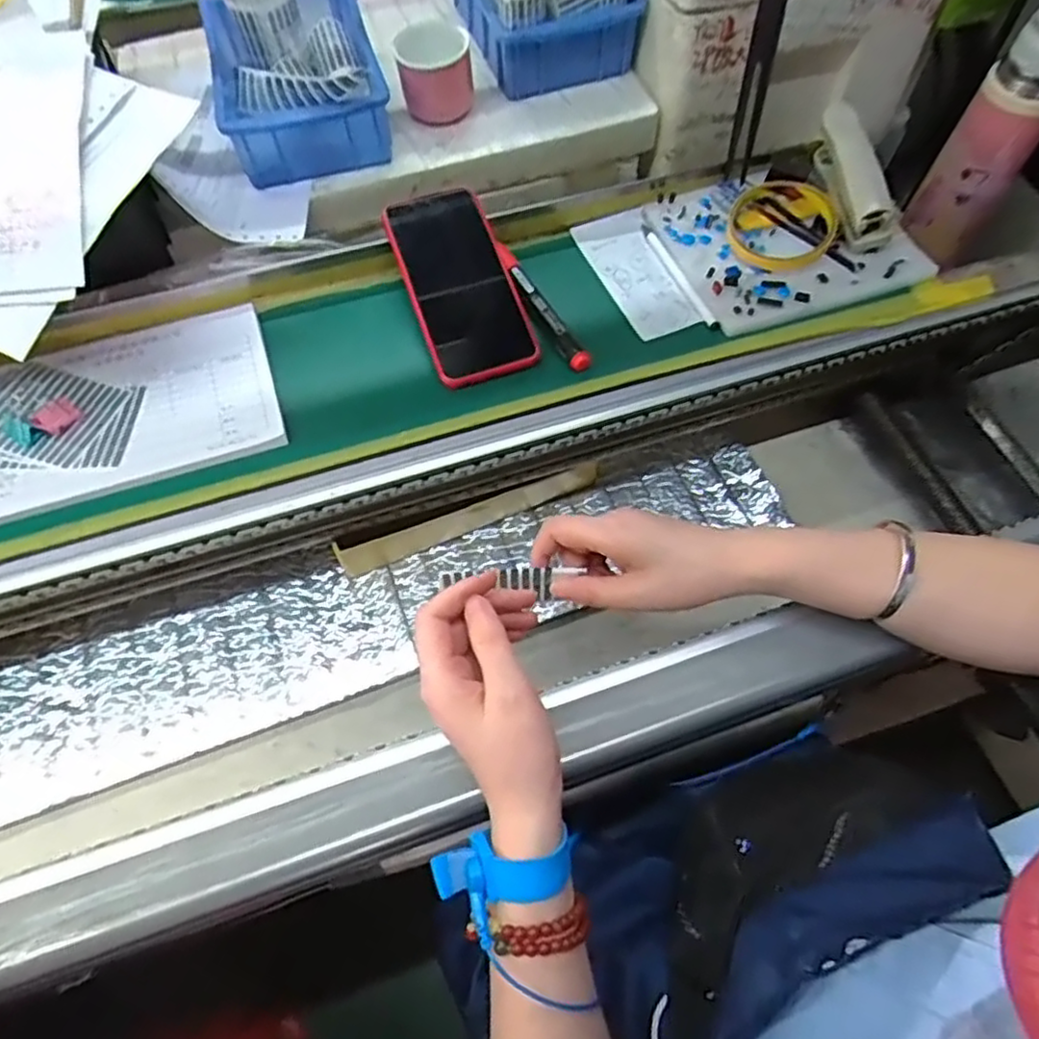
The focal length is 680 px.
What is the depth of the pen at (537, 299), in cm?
52.4
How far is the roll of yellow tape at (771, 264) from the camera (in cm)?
55.6
